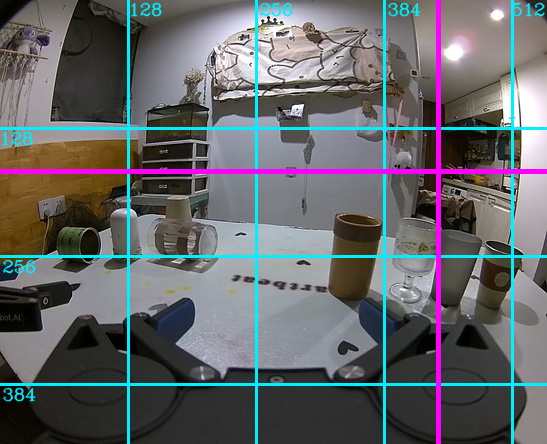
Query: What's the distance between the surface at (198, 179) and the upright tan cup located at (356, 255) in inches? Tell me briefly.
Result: Approximately 43.1in.
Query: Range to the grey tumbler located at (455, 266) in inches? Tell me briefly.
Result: Looks like 12.7in.
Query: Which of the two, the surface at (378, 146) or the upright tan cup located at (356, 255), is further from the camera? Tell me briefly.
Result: The surface at (378, 146) is more distant.
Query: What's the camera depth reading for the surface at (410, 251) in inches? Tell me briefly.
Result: Roughly 13.2in from the viewpoint.
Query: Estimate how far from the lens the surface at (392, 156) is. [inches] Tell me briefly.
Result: Around 44.6in.
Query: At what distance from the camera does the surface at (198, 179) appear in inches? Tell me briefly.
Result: I'd say 49.2in.
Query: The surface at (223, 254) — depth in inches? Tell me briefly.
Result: 20.6in or so.
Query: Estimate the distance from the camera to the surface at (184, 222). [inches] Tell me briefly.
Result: I'd say 18.6in.
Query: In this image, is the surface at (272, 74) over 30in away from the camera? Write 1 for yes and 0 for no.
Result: 1
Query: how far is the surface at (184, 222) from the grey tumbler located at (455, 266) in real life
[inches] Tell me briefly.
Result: Roughly 19.1in in a straight line.
